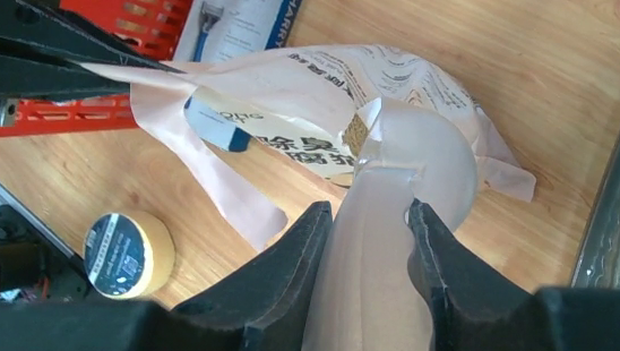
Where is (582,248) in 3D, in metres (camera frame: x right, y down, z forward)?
(0.206, 0.056, 0.348)

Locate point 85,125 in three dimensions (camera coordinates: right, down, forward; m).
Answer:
(-0.236, -0.054, 0.542)

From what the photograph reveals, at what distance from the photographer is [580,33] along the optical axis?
400 mm

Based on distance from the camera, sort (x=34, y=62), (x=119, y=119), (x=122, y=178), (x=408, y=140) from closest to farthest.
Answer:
(x=408, y=140) → (x=34, y=62) → (x=119, y=119) → (x=122, y=178)

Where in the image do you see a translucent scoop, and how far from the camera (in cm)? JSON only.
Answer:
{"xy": [419, 156], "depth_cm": 17.7}

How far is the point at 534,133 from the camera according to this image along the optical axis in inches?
16.51

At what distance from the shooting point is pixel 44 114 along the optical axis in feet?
1.615

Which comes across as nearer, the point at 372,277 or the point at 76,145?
the point at 372,277

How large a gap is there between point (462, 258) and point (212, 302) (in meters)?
0.047

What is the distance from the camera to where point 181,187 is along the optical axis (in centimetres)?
60.3

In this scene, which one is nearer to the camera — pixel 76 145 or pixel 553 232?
pixel 553 232

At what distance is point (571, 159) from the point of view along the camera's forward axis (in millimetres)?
405

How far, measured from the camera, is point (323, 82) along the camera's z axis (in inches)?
10.94

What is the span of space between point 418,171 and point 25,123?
16.99 inches

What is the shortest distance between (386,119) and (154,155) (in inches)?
19.35

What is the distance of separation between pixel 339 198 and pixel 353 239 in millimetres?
382

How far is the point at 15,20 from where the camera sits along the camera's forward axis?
0.708ft

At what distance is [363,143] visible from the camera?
183 millimetres
